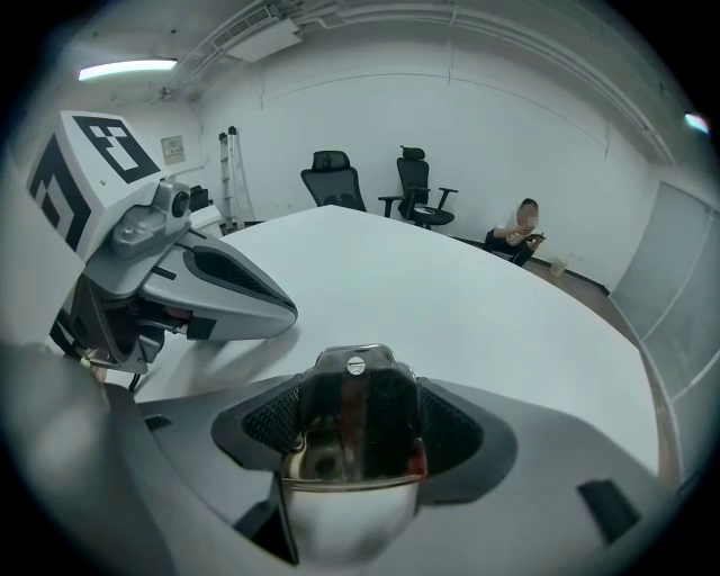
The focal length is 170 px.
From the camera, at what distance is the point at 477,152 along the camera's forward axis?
1370 mm

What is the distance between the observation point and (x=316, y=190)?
1207 mm

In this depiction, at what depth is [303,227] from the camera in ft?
1.22

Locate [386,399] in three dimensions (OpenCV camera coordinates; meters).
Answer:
(0.012, 0.052, 0.074)

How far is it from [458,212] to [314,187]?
5.885 ft

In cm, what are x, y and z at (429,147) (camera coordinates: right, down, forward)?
(78.3, -168.7, 151.8)

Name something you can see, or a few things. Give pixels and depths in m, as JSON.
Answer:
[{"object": "metal clip", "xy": [353, 417], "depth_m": 0.074}]

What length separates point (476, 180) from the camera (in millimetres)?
1578

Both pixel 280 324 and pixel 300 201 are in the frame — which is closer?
pixel 280 324

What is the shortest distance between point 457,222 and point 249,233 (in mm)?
2396

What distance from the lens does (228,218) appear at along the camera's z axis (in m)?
2.41

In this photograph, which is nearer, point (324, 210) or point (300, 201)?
point (324, 210)

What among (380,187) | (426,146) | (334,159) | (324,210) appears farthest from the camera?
(380,187)

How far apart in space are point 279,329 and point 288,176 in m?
2.86

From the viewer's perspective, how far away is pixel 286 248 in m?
0.29

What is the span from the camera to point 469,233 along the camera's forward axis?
201.5 centimetres

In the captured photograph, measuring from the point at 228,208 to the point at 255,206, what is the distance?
48.2cm

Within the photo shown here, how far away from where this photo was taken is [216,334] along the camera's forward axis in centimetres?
9.1
